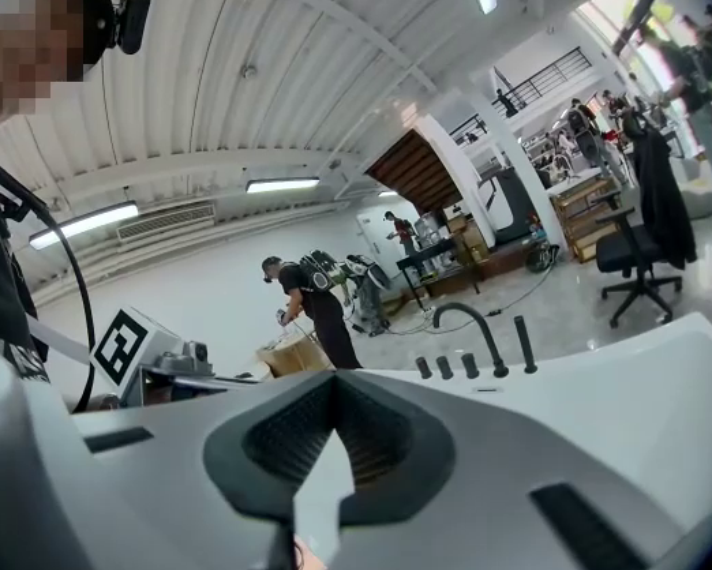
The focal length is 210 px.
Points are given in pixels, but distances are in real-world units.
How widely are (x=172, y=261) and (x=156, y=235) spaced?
58.5cm

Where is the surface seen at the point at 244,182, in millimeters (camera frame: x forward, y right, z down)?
(2051, -1275, -1193)

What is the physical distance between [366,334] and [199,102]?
119.32 inches

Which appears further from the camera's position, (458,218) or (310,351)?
(458,218)

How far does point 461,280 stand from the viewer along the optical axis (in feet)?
8.480

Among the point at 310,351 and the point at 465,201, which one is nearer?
the point at 310,351

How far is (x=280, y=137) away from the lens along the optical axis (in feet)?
5.591

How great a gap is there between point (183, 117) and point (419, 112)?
2.517 metres

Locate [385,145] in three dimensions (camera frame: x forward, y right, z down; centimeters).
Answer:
(251.0, 43.9, -189.0)

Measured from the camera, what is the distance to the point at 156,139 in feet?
2.950

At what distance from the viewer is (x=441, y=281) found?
275.6 cm

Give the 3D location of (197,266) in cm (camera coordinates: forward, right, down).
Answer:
(223.0, -202.1, -20.9)

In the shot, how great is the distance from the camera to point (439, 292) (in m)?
2.827

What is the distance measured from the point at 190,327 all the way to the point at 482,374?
276.5cm

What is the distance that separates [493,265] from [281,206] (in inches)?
122.78

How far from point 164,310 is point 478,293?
3.632m

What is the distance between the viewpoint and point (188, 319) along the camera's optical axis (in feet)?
6.700

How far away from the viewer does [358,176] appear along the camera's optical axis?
3.013 metres

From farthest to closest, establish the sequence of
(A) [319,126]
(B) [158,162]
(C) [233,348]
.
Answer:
1. (C) [233,348]
2. (A) [319,126]
3. (B) [158,162]

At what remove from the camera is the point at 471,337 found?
162.7 cm

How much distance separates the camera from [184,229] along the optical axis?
177.1 centimetres

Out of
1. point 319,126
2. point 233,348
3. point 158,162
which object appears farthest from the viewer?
point 233,348

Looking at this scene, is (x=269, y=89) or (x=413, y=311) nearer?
(x=269, y=89)
